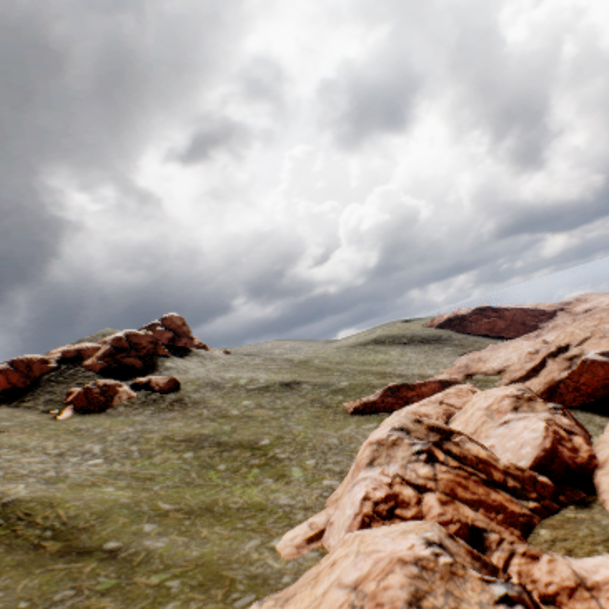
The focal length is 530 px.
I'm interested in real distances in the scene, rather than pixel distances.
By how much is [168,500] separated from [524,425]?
28.7 metres

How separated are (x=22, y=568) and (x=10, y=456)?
20358 millimetres

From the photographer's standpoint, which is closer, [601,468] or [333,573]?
[333,573]

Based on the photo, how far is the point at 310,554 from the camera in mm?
32758

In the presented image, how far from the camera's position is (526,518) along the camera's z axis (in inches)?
1304

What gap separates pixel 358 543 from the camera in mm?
24535

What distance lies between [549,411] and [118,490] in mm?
36334

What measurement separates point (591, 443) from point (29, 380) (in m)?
68.6

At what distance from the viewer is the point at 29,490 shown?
40.9 metres

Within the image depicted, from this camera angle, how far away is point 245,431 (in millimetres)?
57000

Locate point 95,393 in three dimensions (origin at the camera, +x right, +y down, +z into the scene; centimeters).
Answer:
(-2481, 1131, 6838)

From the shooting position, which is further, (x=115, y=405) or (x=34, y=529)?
(x=115, y=405)

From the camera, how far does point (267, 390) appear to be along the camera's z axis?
72.2 metres

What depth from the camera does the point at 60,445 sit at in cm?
5571

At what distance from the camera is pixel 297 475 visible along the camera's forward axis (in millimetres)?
45327

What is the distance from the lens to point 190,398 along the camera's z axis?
226 ft

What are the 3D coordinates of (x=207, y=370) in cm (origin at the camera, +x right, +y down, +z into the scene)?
(-1389, 1032, 8166)

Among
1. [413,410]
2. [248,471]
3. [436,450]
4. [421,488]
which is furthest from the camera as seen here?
[413,410]

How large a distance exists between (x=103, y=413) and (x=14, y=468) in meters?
19.2

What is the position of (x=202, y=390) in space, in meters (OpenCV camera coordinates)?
(-12.85, 11.68, 71.67)

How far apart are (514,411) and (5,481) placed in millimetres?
41579

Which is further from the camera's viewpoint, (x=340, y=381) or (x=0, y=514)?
(x=340, y=381)

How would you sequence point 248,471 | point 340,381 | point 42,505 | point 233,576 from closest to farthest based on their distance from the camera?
point 233,576
point 42,505
point 248,471
point 340,381
